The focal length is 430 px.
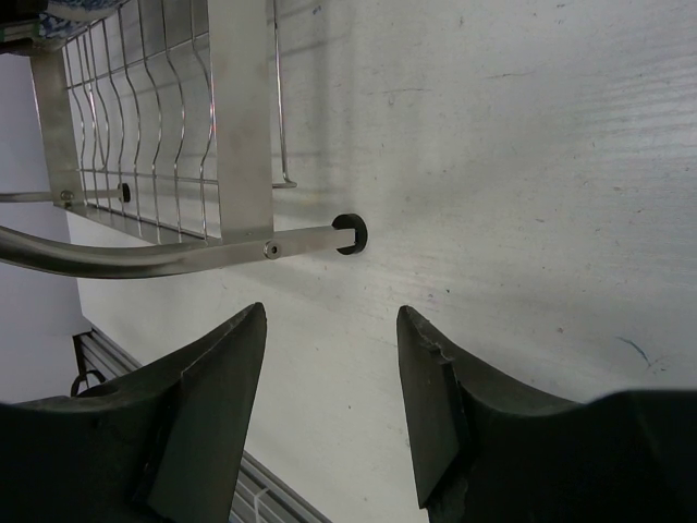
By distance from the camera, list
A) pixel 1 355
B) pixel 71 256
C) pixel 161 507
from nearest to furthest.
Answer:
pixel 161 507 < pixel 71 256 < pixel 1 355

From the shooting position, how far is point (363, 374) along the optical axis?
26.2 centimetres

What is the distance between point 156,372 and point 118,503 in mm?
29

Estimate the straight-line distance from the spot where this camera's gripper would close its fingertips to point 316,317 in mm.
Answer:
138

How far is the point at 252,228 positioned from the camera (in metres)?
0.208

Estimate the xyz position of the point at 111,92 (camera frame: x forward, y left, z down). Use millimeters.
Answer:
(492, 277, -205)

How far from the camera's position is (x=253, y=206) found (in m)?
0.206

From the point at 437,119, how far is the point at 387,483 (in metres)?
0.213

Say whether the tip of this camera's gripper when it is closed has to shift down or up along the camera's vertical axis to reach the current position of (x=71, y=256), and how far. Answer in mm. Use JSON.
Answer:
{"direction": "up", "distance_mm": 20}

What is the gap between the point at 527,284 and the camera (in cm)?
17.9

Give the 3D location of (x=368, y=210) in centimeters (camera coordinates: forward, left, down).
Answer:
(23.6, -1.1, -3.2)

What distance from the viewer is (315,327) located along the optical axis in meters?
0.288

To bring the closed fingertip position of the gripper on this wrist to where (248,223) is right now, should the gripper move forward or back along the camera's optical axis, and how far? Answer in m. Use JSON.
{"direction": "forward", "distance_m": 0.057}

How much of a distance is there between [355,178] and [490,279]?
95mm

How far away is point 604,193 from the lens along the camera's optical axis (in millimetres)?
153

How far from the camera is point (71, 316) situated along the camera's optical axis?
0.824 meters

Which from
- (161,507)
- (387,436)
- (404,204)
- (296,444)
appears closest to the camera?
(161,507)

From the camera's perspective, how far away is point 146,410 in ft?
0.203

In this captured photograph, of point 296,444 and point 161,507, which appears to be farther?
point 296,444

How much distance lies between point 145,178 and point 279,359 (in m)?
0.271

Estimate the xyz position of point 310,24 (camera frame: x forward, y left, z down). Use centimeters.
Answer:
(24.5, 2.2, -14.1)

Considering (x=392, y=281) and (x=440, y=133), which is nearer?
(x=440, y=133)

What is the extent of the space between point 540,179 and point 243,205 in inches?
5.15

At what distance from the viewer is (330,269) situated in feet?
0.877

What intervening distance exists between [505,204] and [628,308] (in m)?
0.061

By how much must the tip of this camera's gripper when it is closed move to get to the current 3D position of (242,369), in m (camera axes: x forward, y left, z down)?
(-0.033, 0.023, 0.011)

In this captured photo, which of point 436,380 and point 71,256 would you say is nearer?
point 436,380
